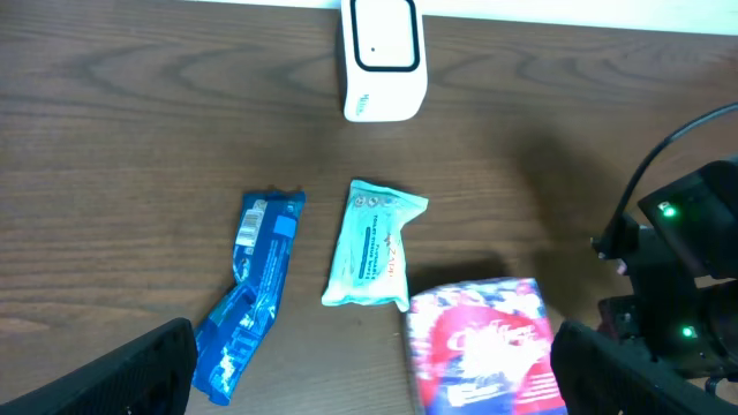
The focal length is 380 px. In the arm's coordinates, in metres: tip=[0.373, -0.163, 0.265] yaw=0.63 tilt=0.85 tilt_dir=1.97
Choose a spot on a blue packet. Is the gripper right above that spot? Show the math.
Blue packet: pixel (236, 324)
Going straight down, the gripper lands at: (293, 348)
Gap right in the image: about -0.050 m
Gap up in the image: about 0.018 m
Image right, in the arm's axes = (cos(yaw), sin(yaw)) = (cos(0.63), sin(0.63)) = (0.808, 0.589)
Image up, in the arm's axes = (-sin(yaw), cos(yaw)) = (-0.589, 0.808)
Move = gap right * image right + gap up * image up = -0.050 * (0.808, 0.589) + 0.018 * (-0.589, 0.808) = (-0.051, -0.015) m
Target = tip + move = (0.373, -0.163) + (-0.051, -0.015) = (0.322, -0.178) m
Distance to move = sqrt((-0.051)^2 + (-0.015)^2) = 0.053 m
Lined up (within 0.02 m)? 0.053 >= 0.02, so no
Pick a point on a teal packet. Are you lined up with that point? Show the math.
Teal packet: pixel (367, 280)
Going straight down, the gripper lands at: (293, 348)
Gap right in the image: about 0.059 m
Gap up in the image: about 0.059 m
Image right, in the arm's axes = (cos(yaw), sin(yaw)) = (cos(0.63), sin(0.63)) = (0.808, 0.589)
Image up, in the arm's axes = (-sin(yaw), cos(yaw)) = (-0.589, 0.808)
Move = gap right * image right + gap up * image up = 0.059 * (0.808, 0.589) + 0.059 * (-0.589, 0.808) = (0.013, 0.082) m
Target = tip + move = (0.373, -0.163) + (0.013, 0.082) = (0.386, -0.081) m
Distance to move = sqrt(0.013^2 + 0.082^2) = 0.083 m
Lined up (within 0.02 m)? 0.083 >= 0.02, so no
